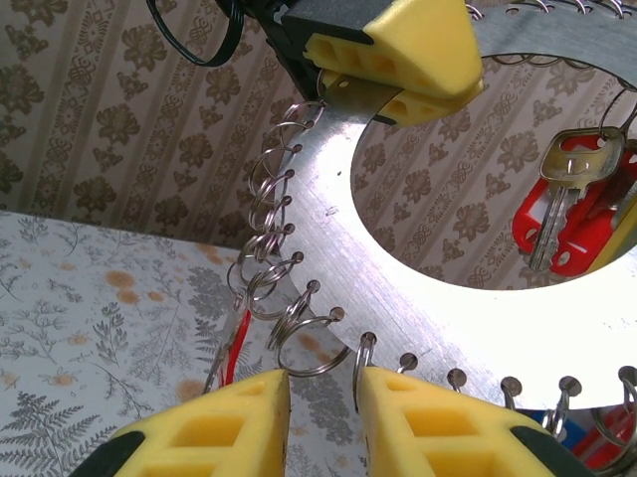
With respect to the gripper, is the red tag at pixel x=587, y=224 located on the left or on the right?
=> Right
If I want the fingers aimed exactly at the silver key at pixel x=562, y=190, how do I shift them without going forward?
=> Right by 8.3 centimeters, up by 3.0 centimeters
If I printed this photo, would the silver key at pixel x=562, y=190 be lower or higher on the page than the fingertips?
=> Higher
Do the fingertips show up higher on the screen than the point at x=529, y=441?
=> Yes
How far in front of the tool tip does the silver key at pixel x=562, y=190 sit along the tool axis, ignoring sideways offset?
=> 5.8 centimeters
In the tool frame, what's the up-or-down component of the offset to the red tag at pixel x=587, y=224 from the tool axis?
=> Up by 2.1 centimeters
